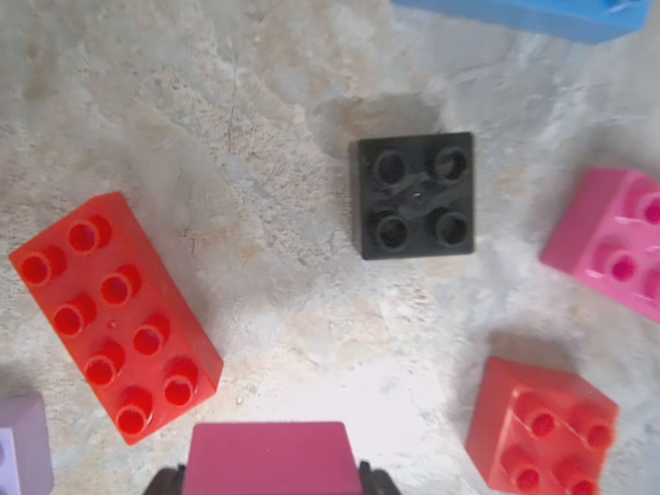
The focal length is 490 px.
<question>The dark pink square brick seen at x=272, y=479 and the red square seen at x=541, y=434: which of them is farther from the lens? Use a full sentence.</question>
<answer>When the dark pink square brick seen at x=272, y=479 and the red square seen at x=541, y=434 are compared by camera distance, the farther is the red square.</answer>
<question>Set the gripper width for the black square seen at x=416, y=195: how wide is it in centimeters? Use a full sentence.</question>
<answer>The width across the black square seen at x=416, y=195 works out to 3 cm.</answer>
